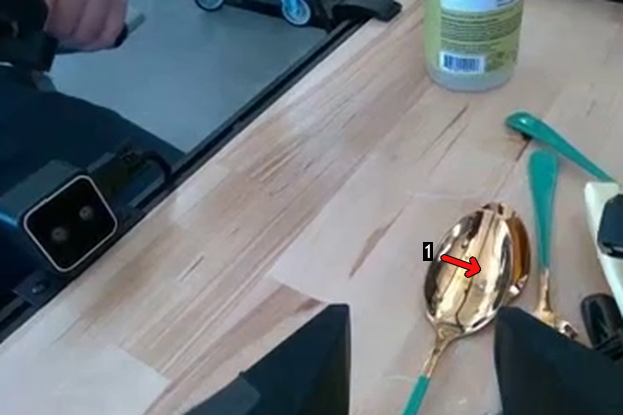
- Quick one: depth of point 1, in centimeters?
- 27.3 cm
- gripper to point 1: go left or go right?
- right
